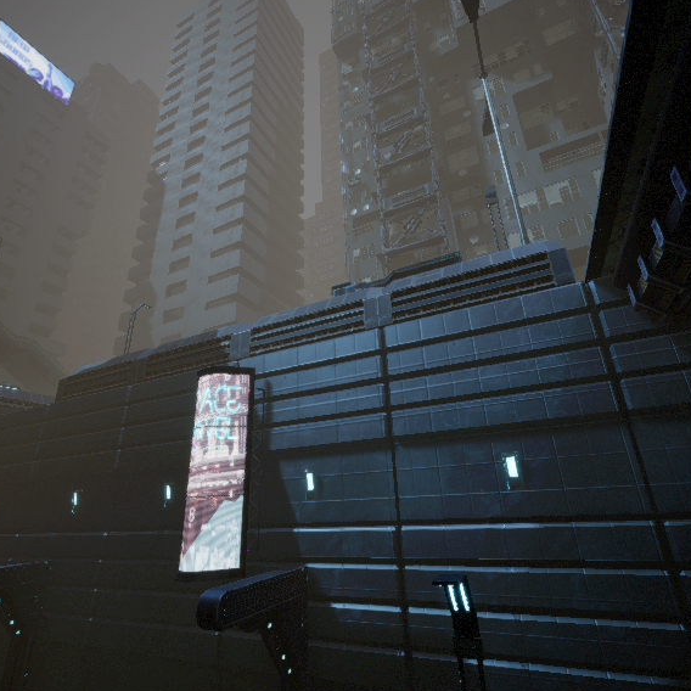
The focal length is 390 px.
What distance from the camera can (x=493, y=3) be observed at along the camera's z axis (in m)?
30.7

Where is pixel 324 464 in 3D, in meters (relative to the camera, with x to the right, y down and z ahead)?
(-0.67, 3.78, 12.41)

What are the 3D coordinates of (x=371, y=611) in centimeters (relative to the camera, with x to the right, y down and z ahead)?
(69, 700, 1023)

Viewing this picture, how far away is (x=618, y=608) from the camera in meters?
8.09

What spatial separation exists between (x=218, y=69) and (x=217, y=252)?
3016 centimetres

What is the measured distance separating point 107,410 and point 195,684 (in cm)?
1120

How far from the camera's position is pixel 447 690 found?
8.97 meters

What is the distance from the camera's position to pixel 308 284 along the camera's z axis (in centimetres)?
7537

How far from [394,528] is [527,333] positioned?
21.4 ft

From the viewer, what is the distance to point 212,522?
1360 centimetres

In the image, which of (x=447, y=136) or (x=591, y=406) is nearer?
(x=591, y=406)

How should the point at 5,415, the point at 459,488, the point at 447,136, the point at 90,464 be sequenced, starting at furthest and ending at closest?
the point at 447,136 → the point at 5,415 → the point at 90,464 → the point at 459,488

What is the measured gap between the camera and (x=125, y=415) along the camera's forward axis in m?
17.2

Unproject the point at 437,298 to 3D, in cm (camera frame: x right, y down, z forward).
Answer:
(300, -152, 1262)

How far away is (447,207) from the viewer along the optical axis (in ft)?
92.9

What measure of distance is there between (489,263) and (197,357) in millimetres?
12175

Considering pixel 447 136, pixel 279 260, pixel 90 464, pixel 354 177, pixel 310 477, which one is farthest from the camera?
pixel 279 260

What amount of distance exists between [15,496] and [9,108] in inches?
2284

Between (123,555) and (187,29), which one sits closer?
(123,555)

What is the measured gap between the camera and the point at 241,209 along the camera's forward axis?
41228 millimetres

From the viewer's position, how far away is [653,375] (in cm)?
913

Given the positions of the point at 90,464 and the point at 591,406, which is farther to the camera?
the point at 90,464

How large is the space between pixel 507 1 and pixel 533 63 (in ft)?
16.2
